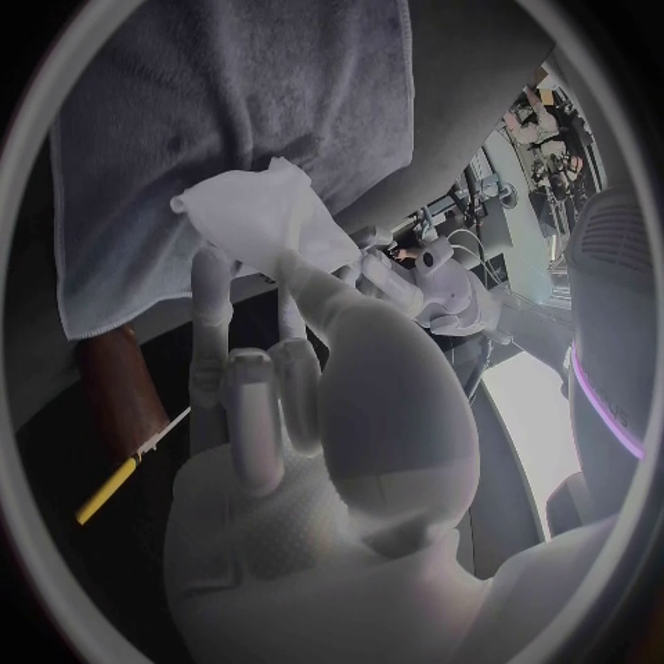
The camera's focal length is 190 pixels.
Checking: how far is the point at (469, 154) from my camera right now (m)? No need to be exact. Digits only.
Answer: 0.24
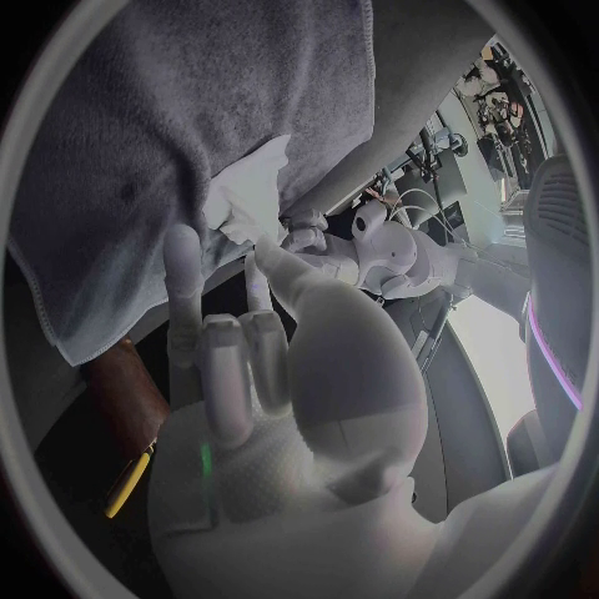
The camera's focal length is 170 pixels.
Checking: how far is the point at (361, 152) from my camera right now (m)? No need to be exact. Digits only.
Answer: 0.24
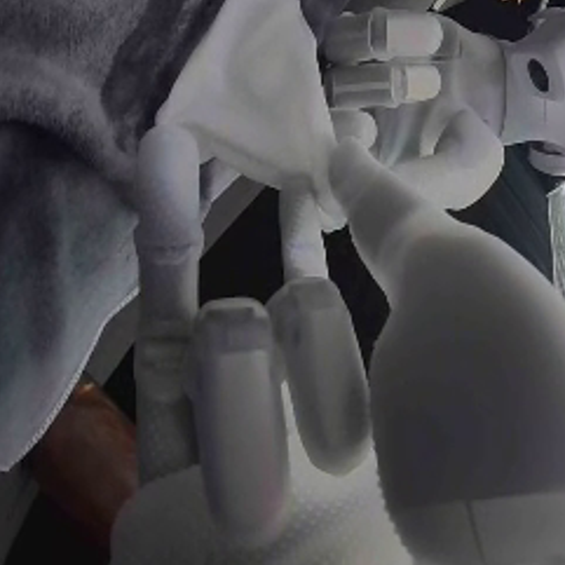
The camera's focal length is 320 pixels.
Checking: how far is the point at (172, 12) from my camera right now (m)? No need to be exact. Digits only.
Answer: 0.09
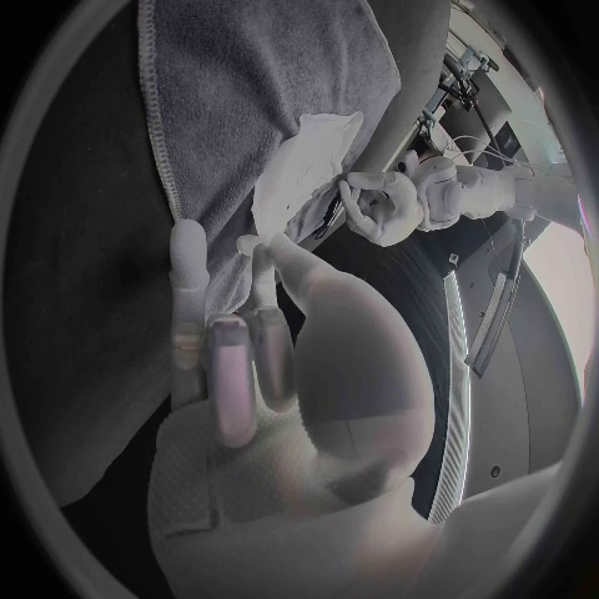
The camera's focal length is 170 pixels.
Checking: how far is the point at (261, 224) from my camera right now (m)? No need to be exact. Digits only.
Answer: 0.17
